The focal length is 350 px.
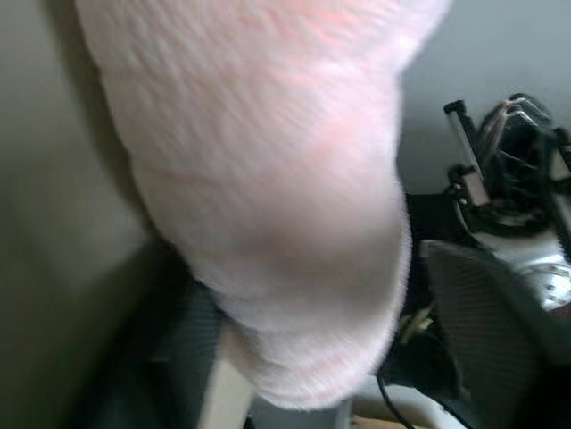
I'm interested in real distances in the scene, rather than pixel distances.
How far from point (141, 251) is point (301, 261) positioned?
0.032 m

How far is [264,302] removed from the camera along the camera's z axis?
72 millimetres

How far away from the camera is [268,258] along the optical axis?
66mm

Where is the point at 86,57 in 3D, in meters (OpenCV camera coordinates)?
(-0.035, -0.028, 0.061)

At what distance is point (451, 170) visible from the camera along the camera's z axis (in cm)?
19.3

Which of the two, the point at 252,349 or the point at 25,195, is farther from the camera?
the point at 252,349

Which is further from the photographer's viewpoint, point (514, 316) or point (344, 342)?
point (344, 342)

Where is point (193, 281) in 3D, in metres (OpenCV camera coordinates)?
(-0.018, 0.013, 0.070)

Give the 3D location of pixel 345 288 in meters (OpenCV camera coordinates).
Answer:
(0.013, 0.016, 0.078)

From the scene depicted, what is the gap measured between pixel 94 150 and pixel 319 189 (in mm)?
42

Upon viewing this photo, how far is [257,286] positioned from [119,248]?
28mm

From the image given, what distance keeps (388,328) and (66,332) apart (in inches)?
3.04

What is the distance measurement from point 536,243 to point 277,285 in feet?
0.584

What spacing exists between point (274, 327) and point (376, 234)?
0.030 m

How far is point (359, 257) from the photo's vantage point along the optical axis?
0.076 m

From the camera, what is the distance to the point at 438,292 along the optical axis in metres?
0.089

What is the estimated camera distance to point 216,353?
3.09 inches

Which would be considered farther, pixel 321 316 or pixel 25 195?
pixel 321 316

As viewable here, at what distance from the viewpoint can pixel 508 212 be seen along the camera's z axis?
18.3 centimetres

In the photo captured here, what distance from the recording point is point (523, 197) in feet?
0.588

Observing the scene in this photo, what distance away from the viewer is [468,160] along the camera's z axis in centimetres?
19.0
